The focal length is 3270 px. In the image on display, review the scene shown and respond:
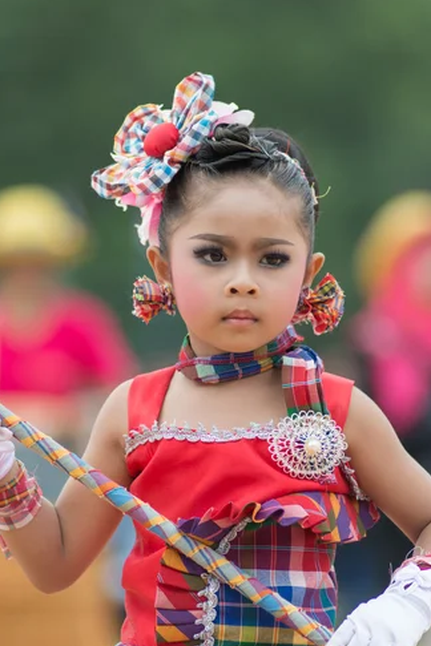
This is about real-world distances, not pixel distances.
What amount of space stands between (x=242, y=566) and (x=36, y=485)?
0.53 m

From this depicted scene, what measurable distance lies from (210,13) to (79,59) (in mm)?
2195

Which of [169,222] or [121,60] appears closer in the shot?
[169,222]

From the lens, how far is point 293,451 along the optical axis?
5.76 metres

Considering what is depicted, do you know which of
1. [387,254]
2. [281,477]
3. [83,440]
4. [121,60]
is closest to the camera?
[281,477]

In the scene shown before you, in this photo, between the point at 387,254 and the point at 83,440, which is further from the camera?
the point at 387,254

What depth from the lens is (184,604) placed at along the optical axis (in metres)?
5.71

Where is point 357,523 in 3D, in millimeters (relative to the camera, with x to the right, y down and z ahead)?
(257, 363, 5926)

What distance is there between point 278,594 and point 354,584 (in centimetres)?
954

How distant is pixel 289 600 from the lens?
573 centimetres

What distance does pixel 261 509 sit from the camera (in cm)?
563

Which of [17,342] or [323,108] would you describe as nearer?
[17,342]

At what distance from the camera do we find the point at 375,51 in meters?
46.4

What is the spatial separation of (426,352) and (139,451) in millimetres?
9384

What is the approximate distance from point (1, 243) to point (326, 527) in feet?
33.2

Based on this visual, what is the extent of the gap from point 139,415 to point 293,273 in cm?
40

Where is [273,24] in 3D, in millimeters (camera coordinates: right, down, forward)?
(811, -4187, 45856)

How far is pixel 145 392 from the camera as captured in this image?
6.16 meters

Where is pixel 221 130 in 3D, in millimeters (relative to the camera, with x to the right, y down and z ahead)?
(11, -364, 6200)

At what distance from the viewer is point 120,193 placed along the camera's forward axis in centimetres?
638

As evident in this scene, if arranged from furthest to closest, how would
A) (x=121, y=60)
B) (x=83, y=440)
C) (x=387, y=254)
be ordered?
(x=121, y=60) > (x=387, y=254) > (x=83, y=440)

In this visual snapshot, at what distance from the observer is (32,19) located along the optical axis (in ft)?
147

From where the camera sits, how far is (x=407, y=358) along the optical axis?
597 inches
